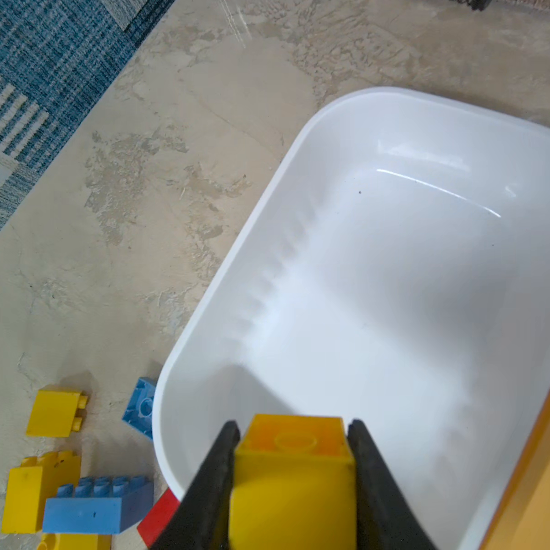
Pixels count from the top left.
Left or right: which way must the jaws travel to line up with the light blue lego at column 138, row 411?
left

how far forward must the claw go to be level with the light blue lego at column 138, row 411
In centimeters, please. Number only.
10

